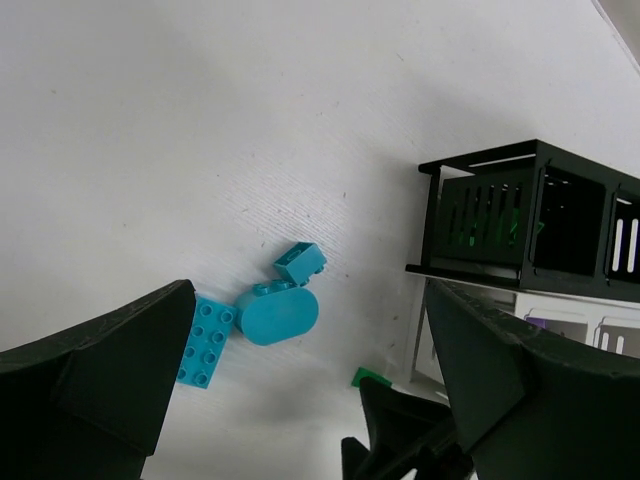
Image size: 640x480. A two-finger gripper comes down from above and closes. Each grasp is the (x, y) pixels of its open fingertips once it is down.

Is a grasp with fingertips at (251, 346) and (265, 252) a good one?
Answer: Yes

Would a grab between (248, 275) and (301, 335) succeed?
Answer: Yes

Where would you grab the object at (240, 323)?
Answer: [[235, 279], [270, 349]]

